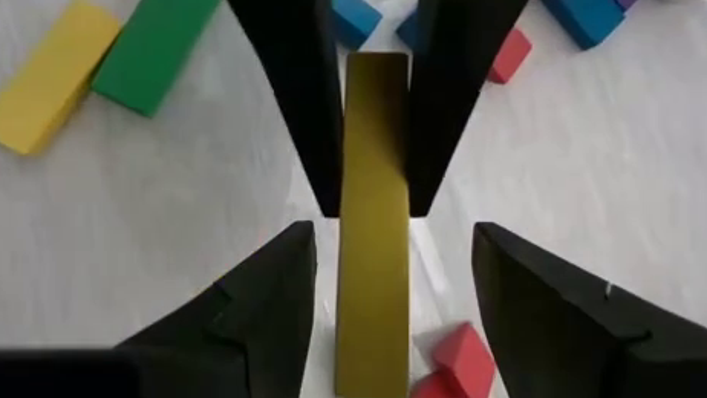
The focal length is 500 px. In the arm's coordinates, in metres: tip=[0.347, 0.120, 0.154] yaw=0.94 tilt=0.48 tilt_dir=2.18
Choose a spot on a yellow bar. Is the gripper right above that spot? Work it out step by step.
Yellow bar: at (51, 77)
Spot straight below the gripper: (393, 244)
Gap right in the picture ~ -0.126 m
Gap up in the picture ~ 0.065 m
Picture right, in the arm's axes = (cos(yaw), sin(yaw)) = (cos(0.94), sin(0.94)) = (0.590, 0.808)
Picture up, in the arm's axes = (-sin(yaw), cos(yaw)) = (-0.808, 0.590)
Move = gap right * picture right + gap up * picture up = -0.126 * (0.590, 0.808) + 0.065 * (-0.808, 0.590) = (-0.127, -0.063) m
New position = tip + move = (0.347, 0.120) + (-0.127, -0.063) = (0.220, 0.057) m
Length of the move = sqrt((-0.127)**2 + (-0.063)**2) = 0.142 m
Lined up (within 0.02 m)? 0.142 >= 0.02, so no
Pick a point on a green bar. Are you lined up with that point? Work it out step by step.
Green bar: at (156, 29)
Spot straight below the gripper: (393, 244)
Gap right in the picture ~ -0.081 m
Gap up in the picture ~ 0.092 m
Picture right, in the arm's axes = (cos(yaw), sin(yaw)) = (cos(0.94), sin(0.94)) = (0.590, 0.808)
Picture up, in the arm's axes = (-sin(yaw), cos(yaw)) = (-0.808, 0.590)
Move = gap right * picture right + gap up * picture up = -0.081 * (0.590, 0.808) + 0.092 * (-0.808, 0.590) = (-0.122, -0.011) m
New position = tip + move = (0.347, 0.120) + (-0.122, -0.011) = (0.225, 0.109) m
Length of the move = sqrt((-0.122)**2 + (-0.011)**2) = 0.122 m
Lined up (within 0.02 m)? 0.122 >= 0.02, so no
